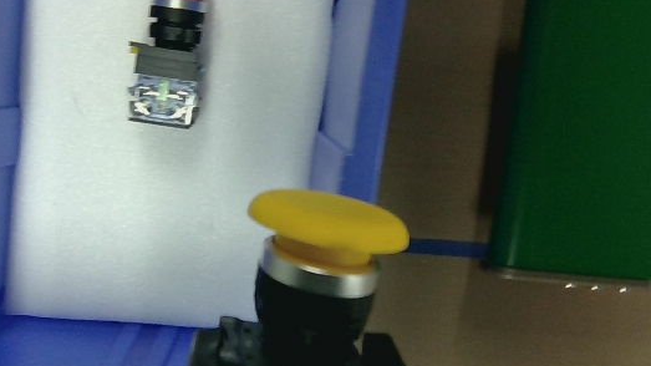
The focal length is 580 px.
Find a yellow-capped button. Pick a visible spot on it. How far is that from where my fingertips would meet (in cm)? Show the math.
Where the fingertips would meet: pixel (300, 365), depth ≈ 16.0 cm
Yellow-capped button: pixel (323, 229), depth ≈ 13.8 cm
Forward = object depth − fingertip depth = 13.8 − 16.0 = -2.2 cm
Right of the fingertips ≈ 0.4 cm
Down from the fingertips ≈ -4.0 cm
Straight-line distance = √(forward² + right² + down²) = √((-2.2)² + 0.4² + (-4.0)²) = 4.6 cm
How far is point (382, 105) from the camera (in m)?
0.218
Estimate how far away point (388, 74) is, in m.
0.216
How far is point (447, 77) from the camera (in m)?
0.352
